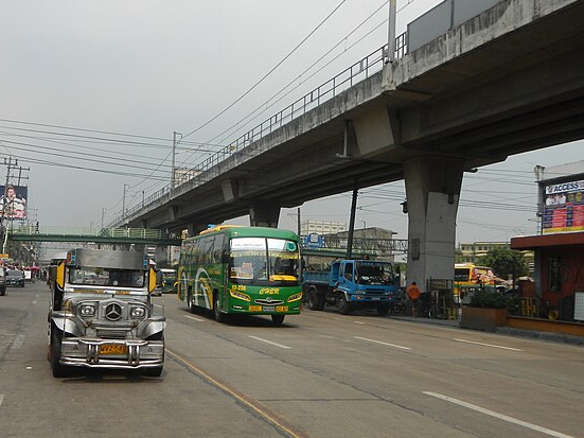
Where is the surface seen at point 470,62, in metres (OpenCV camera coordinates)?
(6.10, -5.38, 23.57)

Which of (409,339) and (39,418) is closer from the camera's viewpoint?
(39,418)

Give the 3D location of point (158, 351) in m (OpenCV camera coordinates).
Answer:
(-2.06, 2.04, 9.98)

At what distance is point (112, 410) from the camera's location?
789 centimetres

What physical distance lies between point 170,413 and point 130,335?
2.35 metres

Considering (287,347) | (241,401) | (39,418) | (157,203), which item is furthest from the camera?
(157,203)

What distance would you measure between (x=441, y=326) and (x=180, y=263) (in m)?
12.4

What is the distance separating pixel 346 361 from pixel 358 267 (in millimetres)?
20262

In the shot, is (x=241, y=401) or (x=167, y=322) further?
(x=167, y=322)

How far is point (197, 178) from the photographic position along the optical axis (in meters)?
56.2

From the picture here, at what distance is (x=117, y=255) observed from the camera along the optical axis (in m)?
11.4

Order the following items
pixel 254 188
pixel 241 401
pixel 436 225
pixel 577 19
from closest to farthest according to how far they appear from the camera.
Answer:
pixel 241 401, pixel 577 19, pixel 436 225, pixel 254 188

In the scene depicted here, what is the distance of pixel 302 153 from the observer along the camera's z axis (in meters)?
40.7

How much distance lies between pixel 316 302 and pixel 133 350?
27800 millimetres

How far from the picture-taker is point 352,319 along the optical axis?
30168mm

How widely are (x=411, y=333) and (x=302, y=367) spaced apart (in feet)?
37.4

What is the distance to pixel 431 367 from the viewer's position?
1348 centimetres

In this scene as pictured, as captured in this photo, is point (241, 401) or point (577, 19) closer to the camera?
point (241, 401)

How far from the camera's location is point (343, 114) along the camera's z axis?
31.8m

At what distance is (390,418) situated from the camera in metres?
8.13

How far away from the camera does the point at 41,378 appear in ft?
32.9

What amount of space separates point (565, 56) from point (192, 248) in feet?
52.1

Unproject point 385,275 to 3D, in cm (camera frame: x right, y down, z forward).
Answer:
(476, 290, 3426)
